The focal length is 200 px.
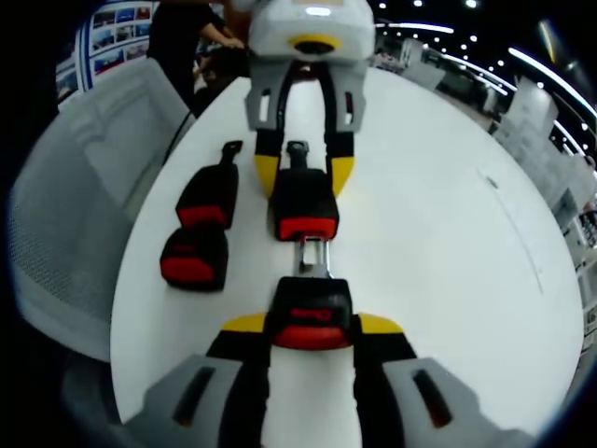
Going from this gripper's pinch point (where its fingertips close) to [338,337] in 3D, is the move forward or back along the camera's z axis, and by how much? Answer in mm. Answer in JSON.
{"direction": "back", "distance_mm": 25}

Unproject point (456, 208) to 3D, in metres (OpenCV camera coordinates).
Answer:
(0.205, -0.028, 0.207)

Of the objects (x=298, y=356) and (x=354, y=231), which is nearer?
(x=298, y=356)

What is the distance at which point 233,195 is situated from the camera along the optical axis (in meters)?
0.17

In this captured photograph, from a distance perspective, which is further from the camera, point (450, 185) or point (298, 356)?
point (450, 185)

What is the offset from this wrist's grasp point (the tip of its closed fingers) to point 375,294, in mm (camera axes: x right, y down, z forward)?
(52, -11, 17)

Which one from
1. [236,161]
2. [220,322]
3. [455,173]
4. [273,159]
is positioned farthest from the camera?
[455,173]

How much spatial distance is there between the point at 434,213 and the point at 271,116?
20.2cm

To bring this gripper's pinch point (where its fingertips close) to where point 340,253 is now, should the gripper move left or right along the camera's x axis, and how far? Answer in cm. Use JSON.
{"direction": "right", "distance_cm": 2.6}

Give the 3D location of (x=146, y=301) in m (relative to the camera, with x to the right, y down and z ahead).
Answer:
(-0.136, 0.062, 0.122)

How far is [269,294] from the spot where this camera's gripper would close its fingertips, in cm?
3.6

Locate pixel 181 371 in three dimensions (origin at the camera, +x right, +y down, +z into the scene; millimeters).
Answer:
(-43, 50, 45)

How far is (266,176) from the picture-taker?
164 millimetres

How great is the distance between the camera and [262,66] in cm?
10.7

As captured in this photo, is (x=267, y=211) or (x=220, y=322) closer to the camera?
(x=220, y=322)

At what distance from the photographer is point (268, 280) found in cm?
14.5

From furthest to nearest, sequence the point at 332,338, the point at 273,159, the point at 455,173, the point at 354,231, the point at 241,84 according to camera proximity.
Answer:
the point at 241,84 > the point at 455,173 > the point at 354,231 > the point at 273,159 > the point at 332,338

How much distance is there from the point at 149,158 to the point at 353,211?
12.30 inches

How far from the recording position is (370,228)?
17.9 centimetres

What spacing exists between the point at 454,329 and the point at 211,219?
0.23 m

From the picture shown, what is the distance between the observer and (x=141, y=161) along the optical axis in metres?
0.21

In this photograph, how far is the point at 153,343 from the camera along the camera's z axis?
0.10 metres

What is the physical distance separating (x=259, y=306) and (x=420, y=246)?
0.15 m

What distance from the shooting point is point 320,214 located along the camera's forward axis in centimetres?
14.6

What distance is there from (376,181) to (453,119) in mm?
678

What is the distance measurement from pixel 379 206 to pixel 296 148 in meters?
0.13

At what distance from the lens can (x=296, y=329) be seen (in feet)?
0.33
